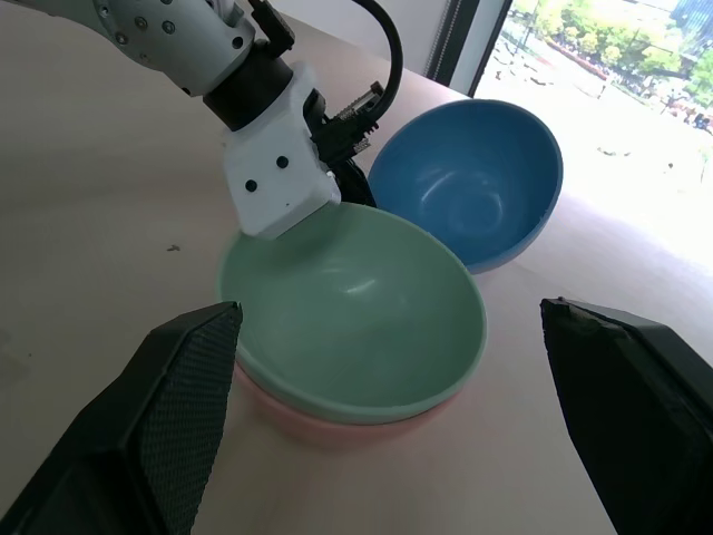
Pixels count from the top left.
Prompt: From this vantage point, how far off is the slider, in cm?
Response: No slider in view.

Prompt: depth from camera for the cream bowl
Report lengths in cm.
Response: Not visible.

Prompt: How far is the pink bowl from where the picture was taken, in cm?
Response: 22.7 cm.

